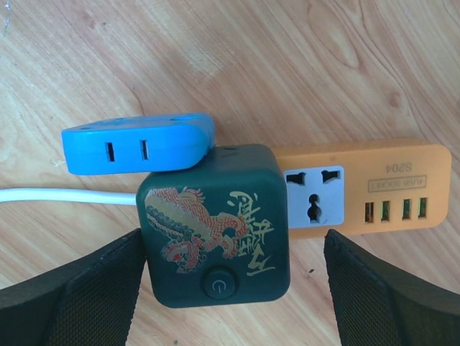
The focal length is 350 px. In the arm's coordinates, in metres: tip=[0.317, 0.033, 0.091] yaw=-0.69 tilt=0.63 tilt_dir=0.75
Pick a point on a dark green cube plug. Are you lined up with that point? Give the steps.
Dark green cube plug: at (212, 207)
Going straight down, the gripper lands at: (234, 236)
Gap right in the image ≈ -0.009 m
Gap up in the image ≈ 0.019 m
Image right, in the arm's axes = (cos(yaw), sin(yaw)) = (cos(-0.69), sin(-0.69)) = (0.771, -0.637)
Image up, in the arm's axes = (-sin(yaw), cos(yaw)) = (0.637, 0.771)
Move = gap right * image right + gap up * image up = -0.009 * (0.771, -0.637) + 0.019 * (0.637, 0.771) = (0.005, 0.020) m
New position = tip + move = (0.317, 0.033) + (0.005, 0.020) = (0.322, 0.053) m
Length of the move = sqrt(0.005^2 + 0.020^2) = 0.021 m
Lined up (within 0.02 m)? 0.021 >= 0.02, so no
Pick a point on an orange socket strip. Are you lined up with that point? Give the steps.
Orange socket strip: at (387, 175)
Going straight down, the gripper lands at: (234, 236)
Gap right in the image ≈ 0.088 m
Gap up in the image ≈ 0.017 m
Image right, in the arm's axes = (cos(yaw), sin(yaw)) = (cos(-0.69), sin(-0.69)) = (0.771, -0.637)
Image up, in the arm's axes = (-sin(yaw), cos(yaw)) = (0.637, 0.771)
Move = gap right * image right + gap up * image up = 0.088 * (0.771, -0.637) + 0.017 * (0.637, 0.771) = (0.079, -0.043) m
New position = tip + move = (0.317, 0.033) + (0.079, -0.043) = (0.396, -0.010) m
Length of the move = sqrt(0.079^2 + (-0.043)^2) = 0.090 m
Lined up (within 0.02 m)? 0.090 >= 0.02, so no
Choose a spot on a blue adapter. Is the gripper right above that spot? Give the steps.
Blue adapter: at (157, 142)
Going straight down, the gripper lands at: (234, 236)
Gap right in the image ≈ -0.028 m
Gap up in the image ≈ 0.042 m
Image right, in the arm's axes = (cos(yaw), sin(yaw)) = (cos(-0.69), sin(-0.69)) = (0.771, -0.637)
Image up, in the arm's axes = (-sin(yaw), cos(yaw)) = (0.637, 0.771)
Move = gap right * image right + gap up * image up = -0.028 * (0.771, -0.637) + 0.042 * (0.637, 0.771) = (0.005, 0.050) m
New position = tip + move = (0.317, 0.033) + (0.005, 0.050) = (0.322, 0.083) m
Length of the move = sqrt(0.005^2 + 0.050^2) = 0.050 m
Lined up (within 0.02 m)? 0.050 >= 0.02, so no
